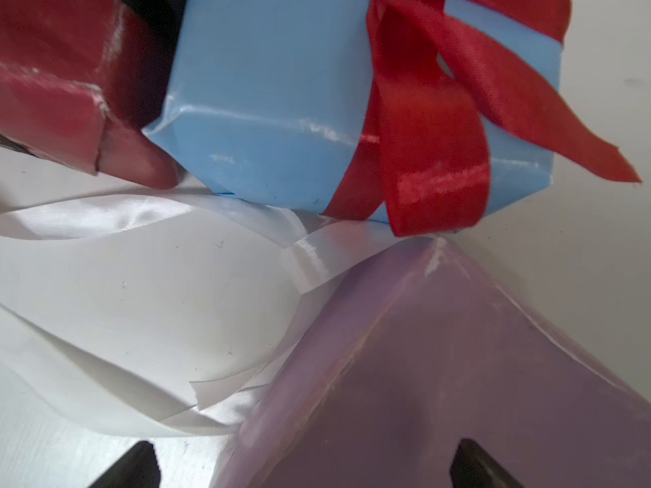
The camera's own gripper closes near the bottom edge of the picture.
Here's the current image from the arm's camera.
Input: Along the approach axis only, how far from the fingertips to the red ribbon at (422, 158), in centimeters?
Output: approx. 3.0 cm
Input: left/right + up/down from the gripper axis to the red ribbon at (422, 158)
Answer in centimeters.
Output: 3.1 cm to the right, 7.2 cm up
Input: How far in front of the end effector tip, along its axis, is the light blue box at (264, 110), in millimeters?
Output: approx. 58 mm
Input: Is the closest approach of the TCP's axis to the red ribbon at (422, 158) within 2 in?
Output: no
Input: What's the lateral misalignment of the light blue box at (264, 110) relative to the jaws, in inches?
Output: 0.5 in to the left
